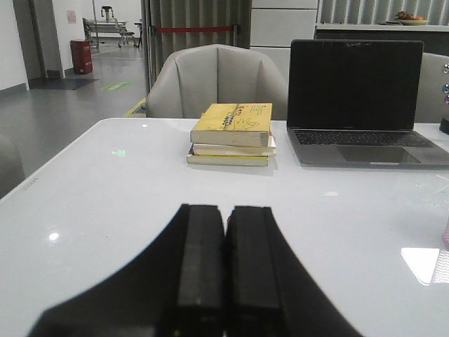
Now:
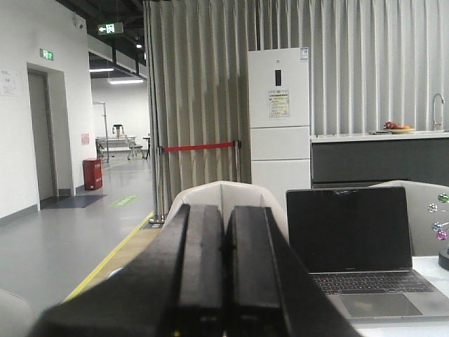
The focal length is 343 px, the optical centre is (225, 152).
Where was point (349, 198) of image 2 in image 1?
[360, 51]
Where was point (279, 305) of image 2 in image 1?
on the gripper
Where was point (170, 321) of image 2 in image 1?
on the gripper
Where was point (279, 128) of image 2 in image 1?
[283, 11]
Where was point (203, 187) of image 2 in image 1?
[198, 49]
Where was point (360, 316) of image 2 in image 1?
[356, 161]
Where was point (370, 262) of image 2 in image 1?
[370, 121]
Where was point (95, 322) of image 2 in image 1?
on the gripper
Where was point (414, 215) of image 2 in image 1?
[420, 88]
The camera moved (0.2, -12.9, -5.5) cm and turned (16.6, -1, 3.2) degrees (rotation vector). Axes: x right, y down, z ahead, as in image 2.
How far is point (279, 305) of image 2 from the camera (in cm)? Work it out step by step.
Match in image 1: it moves with the camera, so can't triangulate
Depth by eye ≈ 7.1 cm
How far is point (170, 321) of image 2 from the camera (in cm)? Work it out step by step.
Match in image 1: it moves with the camera, so can't triangulate
Depth by eye ≈ 6.7 cm
